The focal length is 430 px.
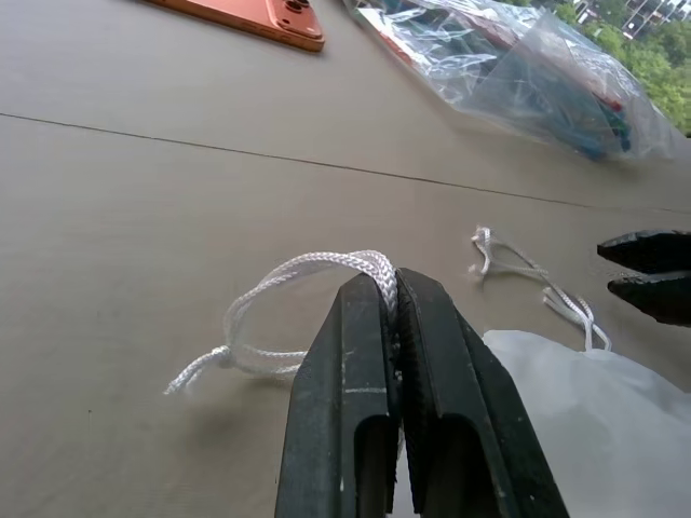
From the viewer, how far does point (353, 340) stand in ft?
0.231

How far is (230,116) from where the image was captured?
0.782 feet

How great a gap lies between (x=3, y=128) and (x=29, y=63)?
0.053 meters

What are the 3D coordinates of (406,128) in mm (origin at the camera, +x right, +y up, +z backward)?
(45, 98, -315)

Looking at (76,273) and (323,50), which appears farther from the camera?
(323,50)

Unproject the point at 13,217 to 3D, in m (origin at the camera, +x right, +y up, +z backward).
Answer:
(-0.118, 0.015, -0.149)

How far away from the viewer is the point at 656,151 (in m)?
0.461

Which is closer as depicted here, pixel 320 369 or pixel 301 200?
pixel 320 369

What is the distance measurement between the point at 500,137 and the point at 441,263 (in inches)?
7.97

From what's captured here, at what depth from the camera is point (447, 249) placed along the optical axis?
240mm

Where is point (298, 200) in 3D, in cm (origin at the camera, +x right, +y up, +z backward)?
(-2.4, 3.1, -21.6)

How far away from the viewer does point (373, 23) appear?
0.383 meters

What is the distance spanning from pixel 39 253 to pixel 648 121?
20.60 inches

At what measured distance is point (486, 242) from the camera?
258 millimetres

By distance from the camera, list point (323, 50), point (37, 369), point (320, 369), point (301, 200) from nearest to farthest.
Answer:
1. point (320, 369)
2. point (37, 369)
3. point (301, 200)
4. point (323, 50)

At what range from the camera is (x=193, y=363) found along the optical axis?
137 mm

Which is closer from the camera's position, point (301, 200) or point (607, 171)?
point (301, 200)

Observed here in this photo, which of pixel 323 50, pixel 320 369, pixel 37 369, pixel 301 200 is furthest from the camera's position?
pixel 323 50

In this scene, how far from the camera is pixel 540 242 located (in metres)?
0.285

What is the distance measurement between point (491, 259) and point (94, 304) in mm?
203

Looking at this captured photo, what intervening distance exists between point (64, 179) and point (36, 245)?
35mm

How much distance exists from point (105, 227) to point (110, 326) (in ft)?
0.145

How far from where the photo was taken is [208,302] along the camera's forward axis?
0.156m
